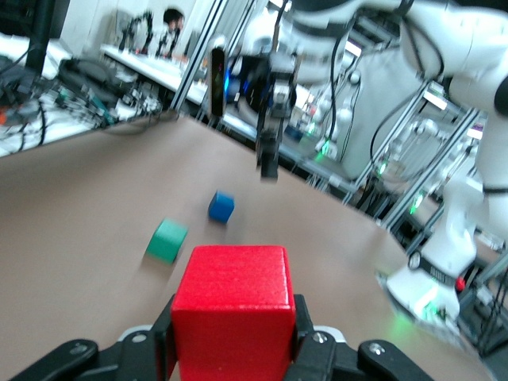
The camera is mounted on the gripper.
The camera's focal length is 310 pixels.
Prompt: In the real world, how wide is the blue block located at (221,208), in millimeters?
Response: ~54 mm

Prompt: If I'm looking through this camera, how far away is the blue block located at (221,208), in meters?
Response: ~0.748 m

